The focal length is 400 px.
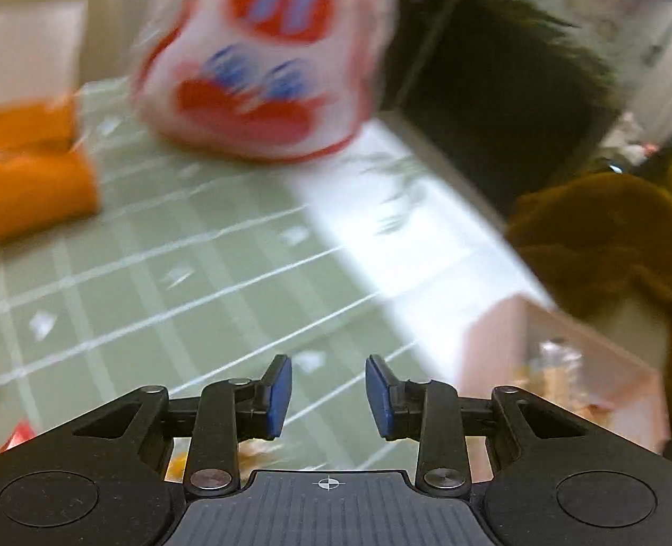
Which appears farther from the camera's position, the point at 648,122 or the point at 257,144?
the point at 648,122

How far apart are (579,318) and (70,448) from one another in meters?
0.730

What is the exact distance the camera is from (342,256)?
30.4 cm

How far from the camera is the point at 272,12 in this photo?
241mm

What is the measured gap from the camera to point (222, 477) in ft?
0.202

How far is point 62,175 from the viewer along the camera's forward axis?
0.213 metres

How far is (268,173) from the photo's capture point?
1.085 ft

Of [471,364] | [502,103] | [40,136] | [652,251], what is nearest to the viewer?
[40,136]

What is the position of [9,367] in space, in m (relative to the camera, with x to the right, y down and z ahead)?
(-0.186, 0.055, 0.164)

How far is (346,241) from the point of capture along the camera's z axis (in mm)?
315

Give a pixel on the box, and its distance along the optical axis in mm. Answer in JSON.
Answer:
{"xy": [559, 368], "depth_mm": 267}

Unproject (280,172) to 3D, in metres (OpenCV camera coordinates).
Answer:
(-0.048, -0.088, 0.336)

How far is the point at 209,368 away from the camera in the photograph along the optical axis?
0.217 m

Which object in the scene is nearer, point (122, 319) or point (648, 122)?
point (122, 319)

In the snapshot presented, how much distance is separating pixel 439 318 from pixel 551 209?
1.466 ft

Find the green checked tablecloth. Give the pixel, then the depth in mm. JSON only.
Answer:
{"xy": [156, 267], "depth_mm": 241}

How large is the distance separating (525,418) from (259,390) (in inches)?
2.70

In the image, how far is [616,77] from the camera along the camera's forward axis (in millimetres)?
1330

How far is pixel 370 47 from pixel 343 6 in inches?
2.01
